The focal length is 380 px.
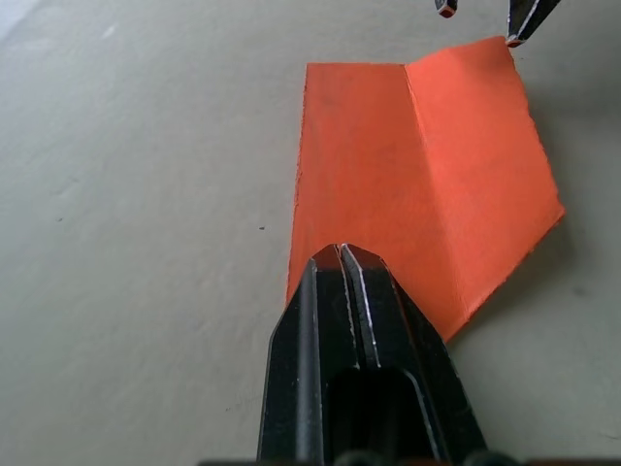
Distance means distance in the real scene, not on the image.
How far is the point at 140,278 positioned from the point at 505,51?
0.14 meters

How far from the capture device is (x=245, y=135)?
0.422 feet

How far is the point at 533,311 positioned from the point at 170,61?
15.6cm

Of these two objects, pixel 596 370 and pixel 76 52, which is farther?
pixel 76 52

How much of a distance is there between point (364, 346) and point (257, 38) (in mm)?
145

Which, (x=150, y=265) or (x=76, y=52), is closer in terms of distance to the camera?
(x=150, y=265)

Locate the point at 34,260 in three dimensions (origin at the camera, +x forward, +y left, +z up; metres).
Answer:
(0.107, 0.078, -0.008)

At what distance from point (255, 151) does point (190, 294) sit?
51 mm

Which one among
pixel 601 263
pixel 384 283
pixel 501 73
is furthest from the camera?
pixel 501 73

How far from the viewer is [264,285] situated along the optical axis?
99 millimetres

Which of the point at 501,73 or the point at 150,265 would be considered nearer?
the point at 150,265

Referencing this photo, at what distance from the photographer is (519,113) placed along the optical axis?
121 millimetres

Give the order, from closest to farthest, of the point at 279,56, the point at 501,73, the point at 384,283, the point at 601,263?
the point at 384,283, the point at 601,263, the point at 501,73, the point at 279,56

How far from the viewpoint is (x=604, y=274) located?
0.10 m

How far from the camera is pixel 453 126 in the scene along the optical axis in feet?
0.42

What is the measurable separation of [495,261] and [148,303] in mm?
90

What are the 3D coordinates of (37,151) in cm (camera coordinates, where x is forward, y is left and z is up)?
(13.2, 9.5, 2.8)

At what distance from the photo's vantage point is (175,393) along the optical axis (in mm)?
86

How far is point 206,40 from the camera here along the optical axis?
162 millimetres

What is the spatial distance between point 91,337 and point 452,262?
0.09 m

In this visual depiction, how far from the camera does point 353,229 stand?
0.11 meters

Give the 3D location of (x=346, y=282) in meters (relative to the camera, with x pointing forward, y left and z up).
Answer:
(0.075, -0.007, -0.010)

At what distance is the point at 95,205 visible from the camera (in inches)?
4.56
